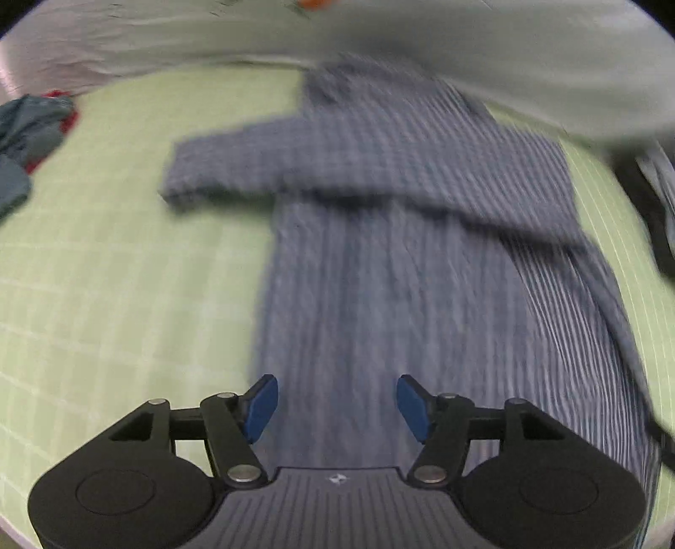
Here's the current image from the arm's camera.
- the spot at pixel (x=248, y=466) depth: 2.4 inches.
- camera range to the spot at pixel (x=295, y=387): 7.4 inches.
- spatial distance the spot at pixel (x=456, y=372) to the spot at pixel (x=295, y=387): 4.3 inches.
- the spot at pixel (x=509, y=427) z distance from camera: 3.0 inches.
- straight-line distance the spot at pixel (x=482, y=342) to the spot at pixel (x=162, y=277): 9.6 inches.
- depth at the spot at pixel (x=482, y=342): 8.6 inches.
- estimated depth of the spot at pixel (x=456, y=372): 8.1 inches.
